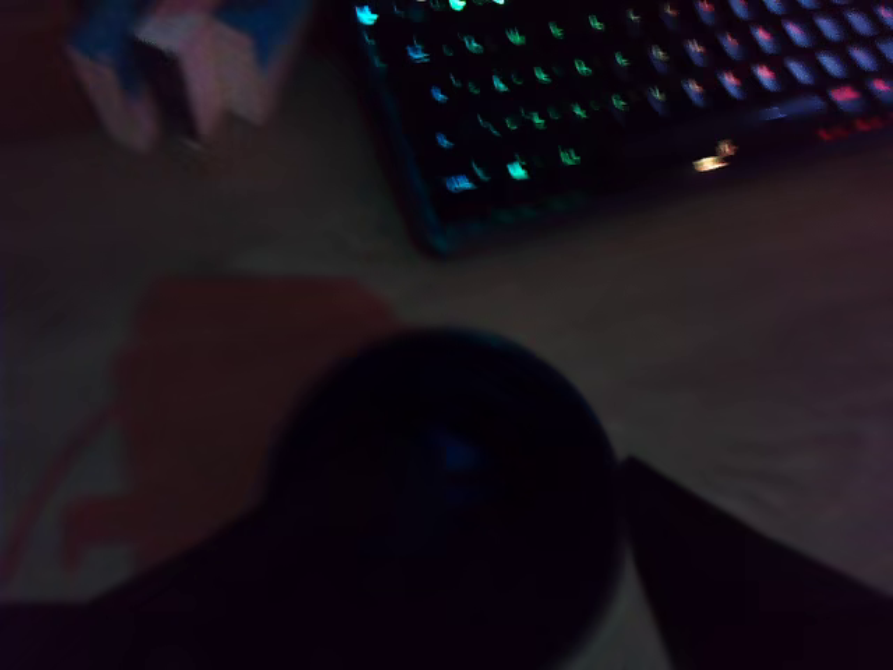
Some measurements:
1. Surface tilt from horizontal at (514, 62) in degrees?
5°
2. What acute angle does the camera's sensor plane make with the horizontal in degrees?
22°
